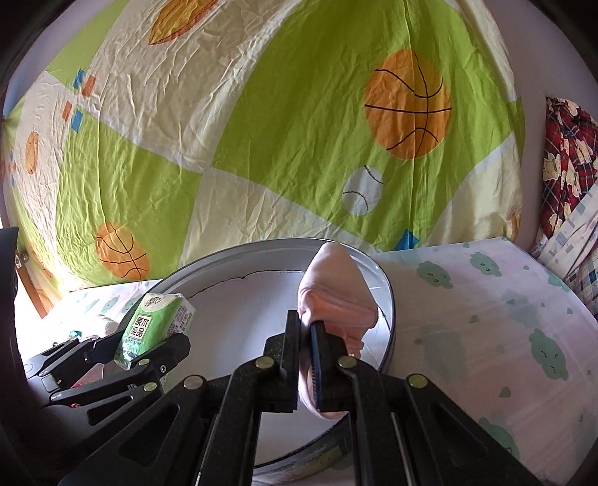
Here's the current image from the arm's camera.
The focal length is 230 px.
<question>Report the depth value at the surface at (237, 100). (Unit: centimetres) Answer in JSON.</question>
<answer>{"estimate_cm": 23.8}</answer>
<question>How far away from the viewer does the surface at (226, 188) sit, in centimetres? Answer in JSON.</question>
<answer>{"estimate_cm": 31.7}</answer>
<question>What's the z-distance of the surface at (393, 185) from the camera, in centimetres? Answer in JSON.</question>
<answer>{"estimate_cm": 29.7}</answer>
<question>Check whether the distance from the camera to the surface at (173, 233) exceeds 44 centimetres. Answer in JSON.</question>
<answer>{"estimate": false}</answer>
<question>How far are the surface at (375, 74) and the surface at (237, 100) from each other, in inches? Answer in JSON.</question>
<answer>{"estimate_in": 7.4}</answer>
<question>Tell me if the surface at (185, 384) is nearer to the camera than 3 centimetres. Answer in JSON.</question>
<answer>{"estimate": false}</answer>
